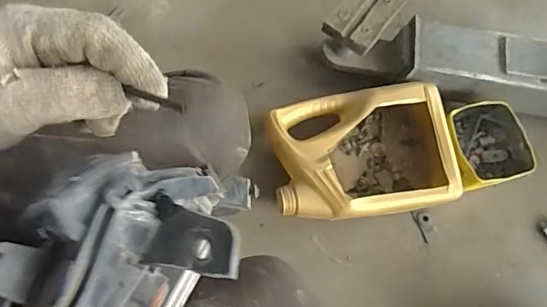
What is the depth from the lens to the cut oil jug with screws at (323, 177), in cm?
81.2
